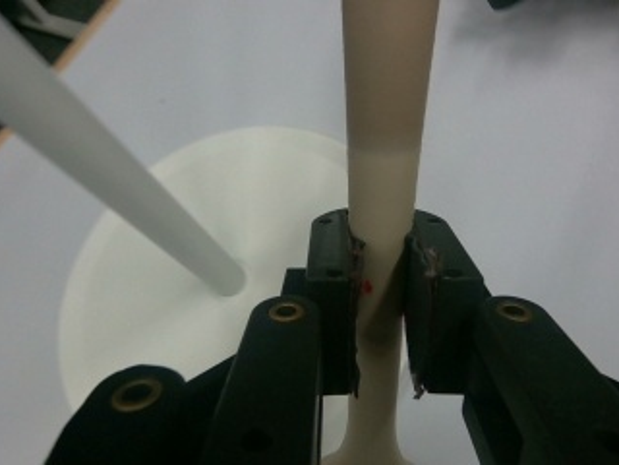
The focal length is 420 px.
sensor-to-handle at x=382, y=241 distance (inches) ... 3.5
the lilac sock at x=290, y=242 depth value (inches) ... No lilac sock in this image
